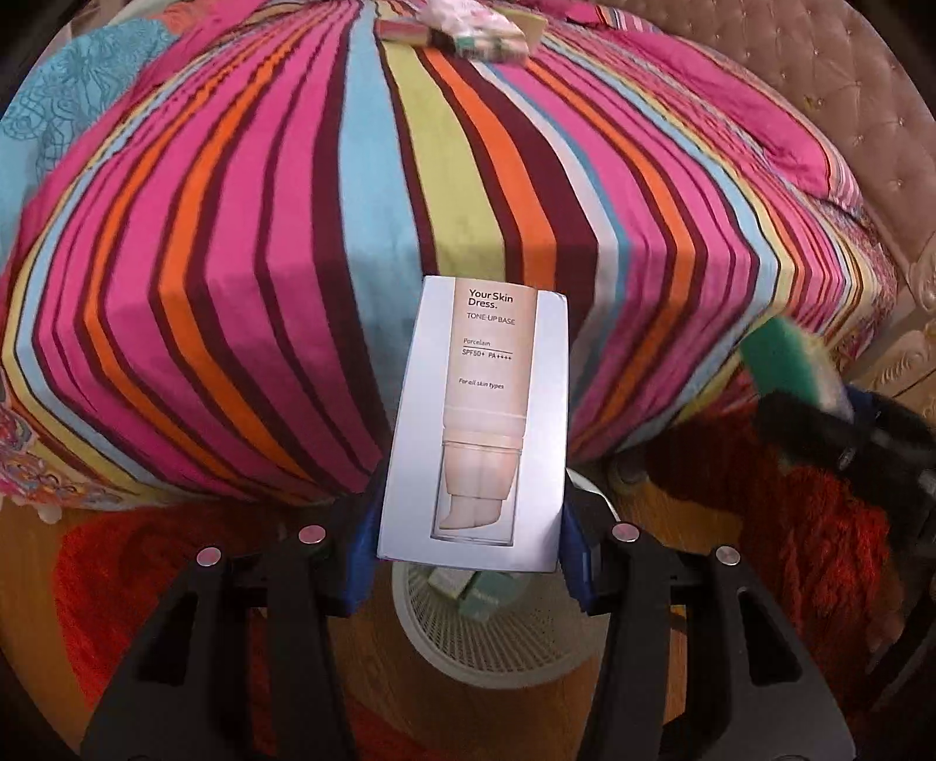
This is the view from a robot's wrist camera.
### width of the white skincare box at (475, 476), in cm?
It measures about 4.5 cm.

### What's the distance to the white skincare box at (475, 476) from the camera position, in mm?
Looks like 89 mm.

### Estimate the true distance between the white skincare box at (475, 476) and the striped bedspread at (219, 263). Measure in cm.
Somewhere around 14.1 cm.

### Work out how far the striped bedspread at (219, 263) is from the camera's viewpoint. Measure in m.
I'd say 0.126 m.

